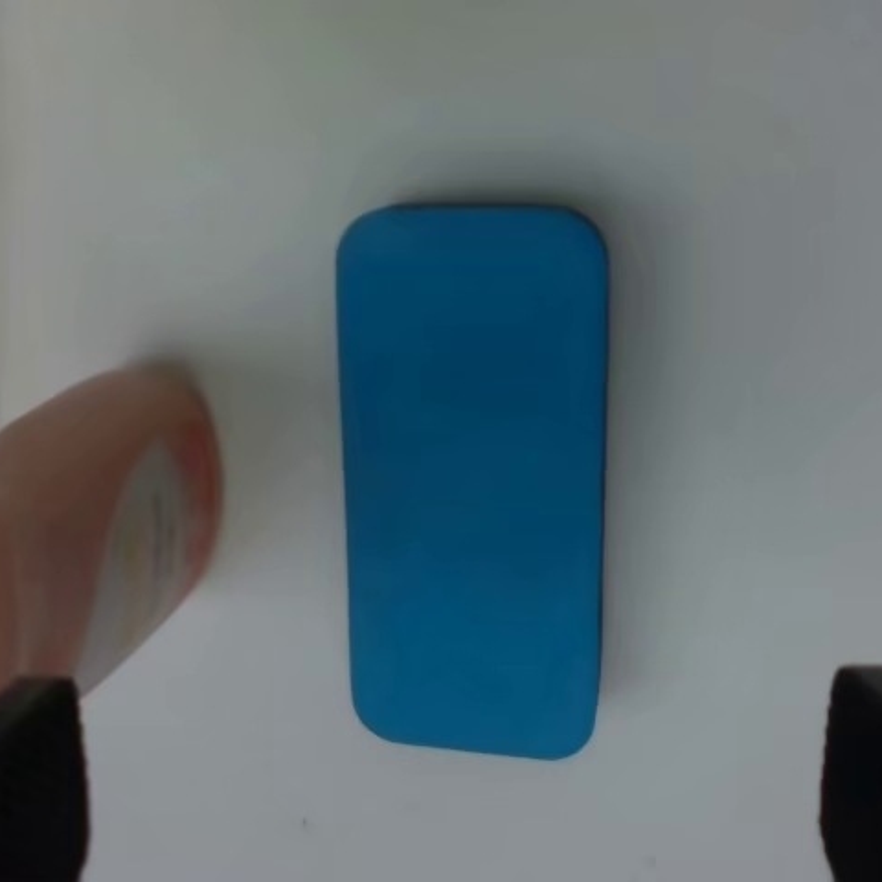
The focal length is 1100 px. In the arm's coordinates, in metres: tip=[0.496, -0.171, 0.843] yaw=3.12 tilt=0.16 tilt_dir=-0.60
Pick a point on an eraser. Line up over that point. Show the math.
Eraser: pixel (473, 473)
Spot straight below the gripper: (510, 460)
Offset right in the picture: about -0.007 m
Offset up in the picture: about -0.003 m
Picture right, in the arm's axes = (cos(yaw), sin(yaw)) = (cos(3.12), sin(3.12)) = (-1.000, 0.022)
Picture up, in the arm's axes = (-sin(yaw), cos(yaw)) = (-0.022, -1.000)
Move = offset right * picture right + offset up * picture up = -0.007 * (-1.000, 0.022) + (-0.003) * (-0.022, -1.000) = (0.007, 0.003) m
New position = tip + move = (0.496, -0.171) + (0.007, 0.003) = (0.503, -0.168) m
Length of the move = sqrt(0.007^2 + 0.003^2) = 0.008 m
Lined up to begin with (within 0.02 m)? 0.008 < 0.02, so yes
